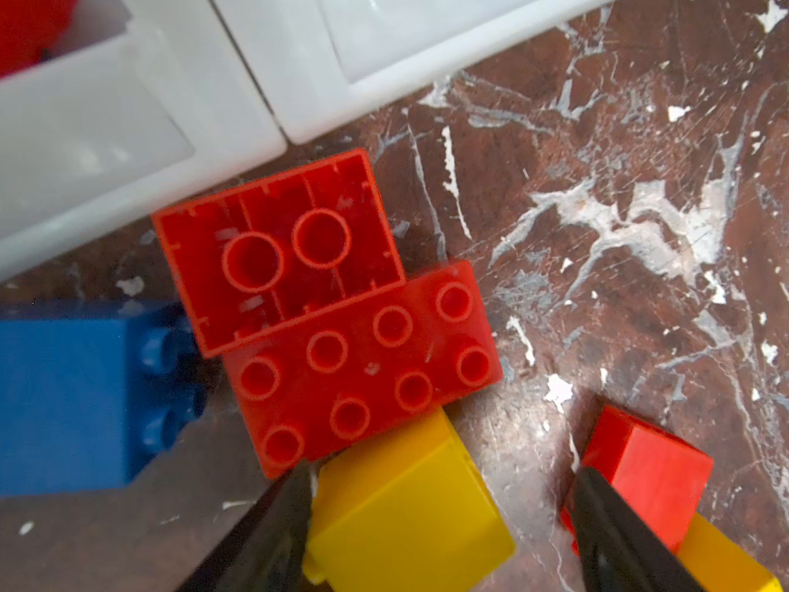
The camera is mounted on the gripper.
If the arm jogs its gripper a bit to the right in the camera image, does that move it toward or away from the blue lego at <38, 399>? Format: JSON

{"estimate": "away from"}

Once the picture is given a quarter turn to the right, is the blue lego at <38, 399> positioned higher or lower than the yellow brick at <409, 536>? Format: JSON

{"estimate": "higher"}

